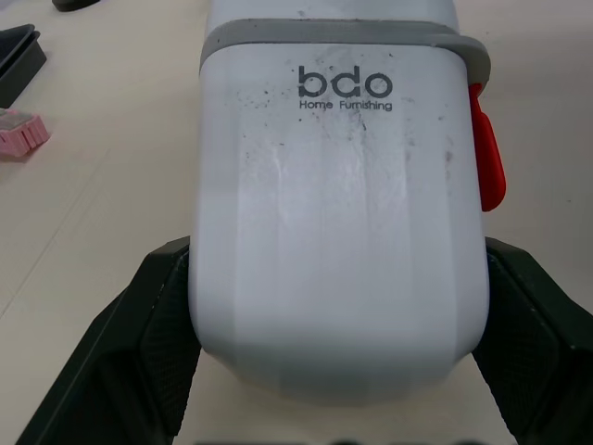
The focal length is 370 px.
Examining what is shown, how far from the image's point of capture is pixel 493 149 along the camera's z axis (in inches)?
3.34

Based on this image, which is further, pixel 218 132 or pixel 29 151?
pixel 29 151

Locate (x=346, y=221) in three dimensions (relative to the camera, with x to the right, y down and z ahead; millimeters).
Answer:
(9, 0, 67)

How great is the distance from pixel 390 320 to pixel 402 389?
0.015m

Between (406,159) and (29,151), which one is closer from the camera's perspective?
(406,159)

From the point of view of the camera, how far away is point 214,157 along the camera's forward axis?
0.241ft

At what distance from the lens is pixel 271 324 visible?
6.3 cm

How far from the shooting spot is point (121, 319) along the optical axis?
62 mm

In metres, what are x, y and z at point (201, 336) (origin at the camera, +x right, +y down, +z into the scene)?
(-0.018, 0.022, 0.068)

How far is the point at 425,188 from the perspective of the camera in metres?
0.069

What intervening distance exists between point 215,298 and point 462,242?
0.154ft

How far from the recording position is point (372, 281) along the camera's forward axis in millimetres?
64

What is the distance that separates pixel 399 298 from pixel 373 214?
0.052 feet

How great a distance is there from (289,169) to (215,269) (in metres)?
0.023

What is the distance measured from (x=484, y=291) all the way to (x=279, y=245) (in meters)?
0.040

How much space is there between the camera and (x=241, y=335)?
0.063 metres

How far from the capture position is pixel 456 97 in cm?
7.6

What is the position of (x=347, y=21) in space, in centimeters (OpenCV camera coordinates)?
(1.1, -4.3, 7.7)

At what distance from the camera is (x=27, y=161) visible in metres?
0.265

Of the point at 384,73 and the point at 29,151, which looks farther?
the point at 29,151

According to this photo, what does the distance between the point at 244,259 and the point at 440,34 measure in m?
0.063
